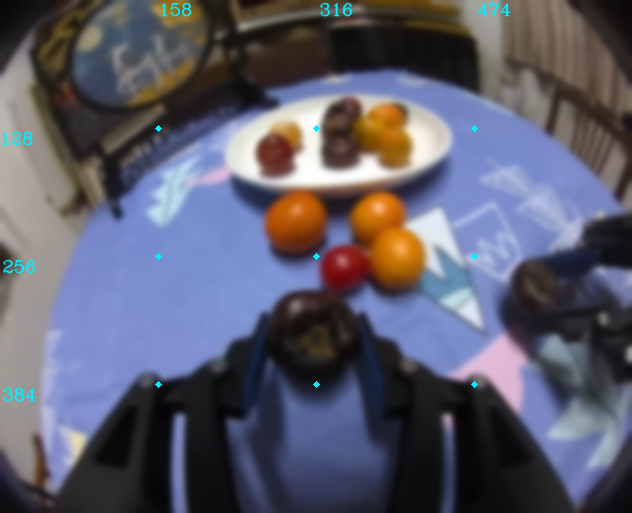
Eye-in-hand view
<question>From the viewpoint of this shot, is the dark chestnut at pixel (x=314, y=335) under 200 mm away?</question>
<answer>Yes</answer>
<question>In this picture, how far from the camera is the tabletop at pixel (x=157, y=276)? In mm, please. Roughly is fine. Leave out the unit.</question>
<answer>196</answer>
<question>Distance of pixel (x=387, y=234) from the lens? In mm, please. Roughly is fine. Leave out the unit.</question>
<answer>137</answer>
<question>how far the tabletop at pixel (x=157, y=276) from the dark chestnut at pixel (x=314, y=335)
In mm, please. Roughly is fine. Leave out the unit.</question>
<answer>177</answer>
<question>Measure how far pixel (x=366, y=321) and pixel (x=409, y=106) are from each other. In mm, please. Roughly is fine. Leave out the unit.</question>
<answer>303</answer>
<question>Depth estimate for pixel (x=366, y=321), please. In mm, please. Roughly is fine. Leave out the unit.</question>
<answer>108</answer>
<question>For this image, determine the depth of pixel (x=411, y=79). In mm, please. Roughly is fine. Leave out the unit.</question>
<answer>437</answer>
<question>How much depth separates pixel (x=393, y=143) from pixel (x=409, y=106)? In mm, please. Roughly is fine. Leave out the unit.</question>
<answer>70</answer>
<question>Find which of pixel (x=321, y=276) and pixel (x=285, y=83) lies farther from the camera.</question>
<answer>pixel (x=285, y=83)</answer>
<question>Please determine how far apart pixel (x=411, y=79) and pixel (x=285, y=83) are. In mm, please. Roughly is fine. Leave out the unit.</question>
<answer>759</answer>
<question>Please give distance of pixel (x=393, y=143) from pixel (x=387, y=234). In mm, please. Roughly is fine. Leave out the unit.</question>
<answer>111</answer>
